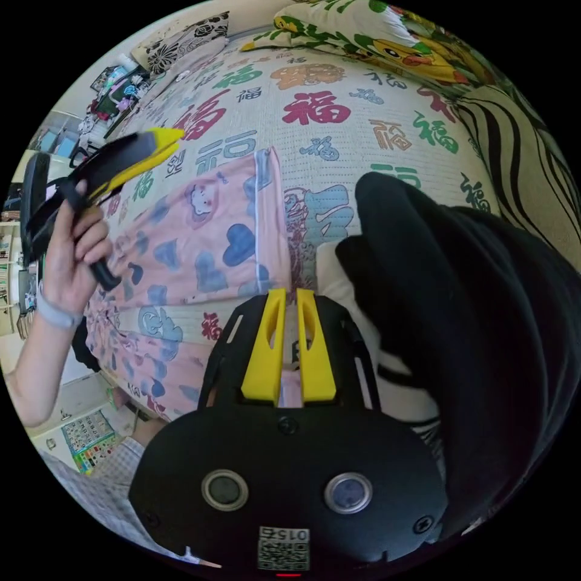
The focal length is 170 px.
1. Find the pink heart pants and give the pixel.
x=205, y=242
